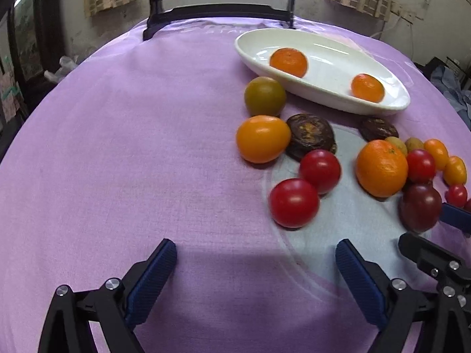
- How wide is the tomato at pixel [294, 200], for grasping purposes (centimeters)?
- Width-wise, the tomato at pixel [294, 200] comes in at 3.0 centimetres.
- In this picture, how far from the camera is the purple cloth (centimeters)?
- Looking through the camera, the purple cloth is about 14.5 centimetres away.
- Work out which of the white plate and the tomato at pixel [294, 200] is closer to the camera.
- Between the white plate and the tomato at pixel [294, 200], the one more in the foreground is the tomato.
